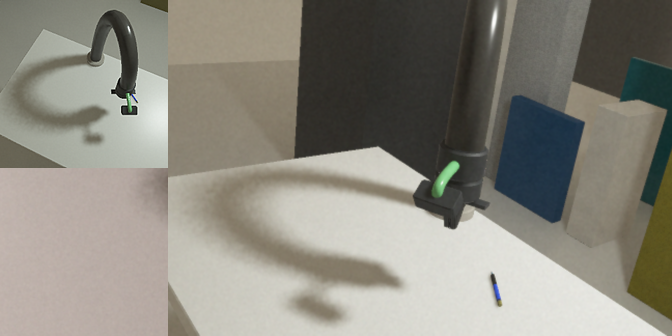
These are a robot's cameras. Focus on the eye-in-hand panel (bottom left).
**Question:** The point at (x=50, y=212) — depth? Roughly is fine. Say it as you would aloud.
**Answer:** seven inches

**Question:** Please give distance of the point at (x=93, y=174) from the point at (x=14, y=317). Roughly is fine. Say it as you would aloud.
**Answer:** four inches

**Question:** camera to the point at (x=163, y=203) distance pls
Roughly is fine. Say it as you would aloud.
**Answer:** seven inches

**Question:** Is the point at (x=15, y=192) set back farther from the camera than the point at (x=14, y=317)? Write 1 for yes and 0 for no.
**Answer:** 0

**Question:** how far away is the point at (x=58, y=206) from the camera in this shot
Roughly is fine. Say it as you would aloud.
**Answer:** seven inches

